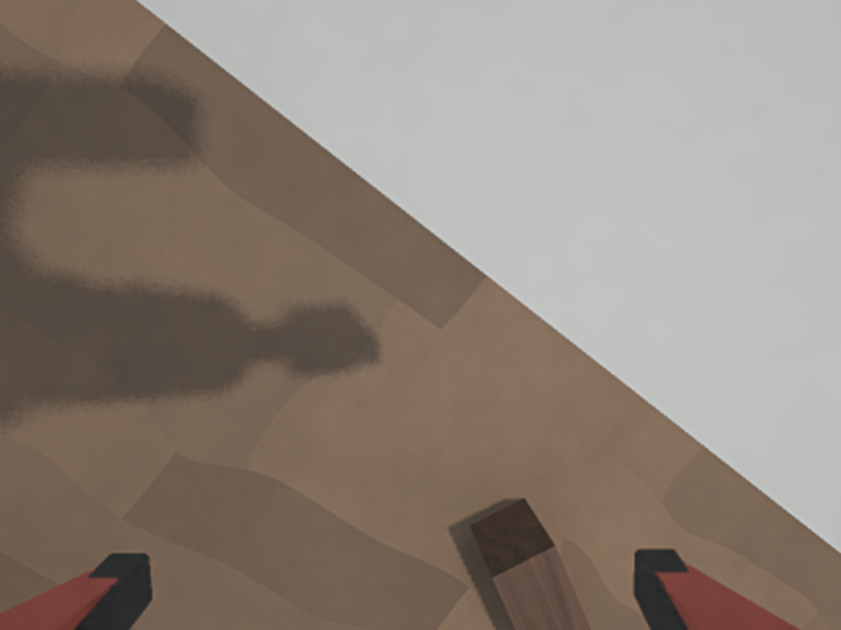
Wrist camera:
gripper-frame in-plane TCP move to the surface at (83, 214)	Left by 108 mm and up by 61 mm.
TCP to the block near (528, 571) along tool axis	103 mm.
sideways and up-down fingertip shift to the surface at (116, 273)	Left by 100 mm and up by 41 mm.
left or right from the jaws to the surface at (49, 207)	Left.
the block near (528, 571) lateral position vs fingertips	Right by 37 mm.
the surface at (49, 207) depth (from camera)	196 mm.
